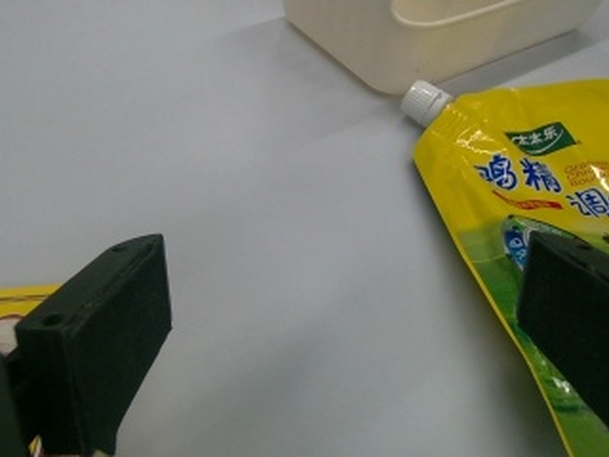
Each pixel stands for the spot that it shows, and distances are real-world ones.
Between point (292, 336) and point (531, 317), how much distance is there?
8.6 cm

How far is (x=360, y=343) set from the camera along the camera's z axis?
15.4cm

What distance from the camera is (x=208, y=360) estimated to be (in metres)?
0.146

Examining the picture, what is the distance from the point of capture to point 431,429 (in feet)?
0.450

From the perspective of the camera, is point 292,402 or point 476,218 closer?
point 292,402

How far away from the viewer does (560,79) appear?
0.915 ft

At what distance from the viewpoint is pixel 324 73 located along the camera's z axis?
265 mm

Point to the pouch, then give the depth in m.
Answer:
(585, 181), 0.201 m

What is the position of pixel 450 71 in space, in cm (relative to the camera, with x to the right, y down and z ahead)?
(8.8, -9.6, 25.0)

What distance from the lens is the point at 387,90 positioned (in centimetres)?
24.2

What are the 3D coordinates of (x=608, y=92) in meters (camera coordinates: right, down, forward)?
(0.175, -0.079, 0.238)

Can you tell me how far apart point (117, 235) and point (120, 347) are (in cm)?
11.7

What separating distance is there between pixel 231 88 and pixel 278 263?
129 millimetres

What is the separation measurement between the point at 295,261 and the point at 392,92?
12.9 cm

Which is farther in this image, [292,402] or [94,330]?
[292,402]

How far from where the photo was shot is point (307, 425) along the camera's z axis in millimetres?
135

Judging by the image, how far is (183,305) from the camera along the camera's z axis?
15.9 centimetres

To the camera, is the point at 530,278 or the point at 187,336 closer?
the point at 530,278
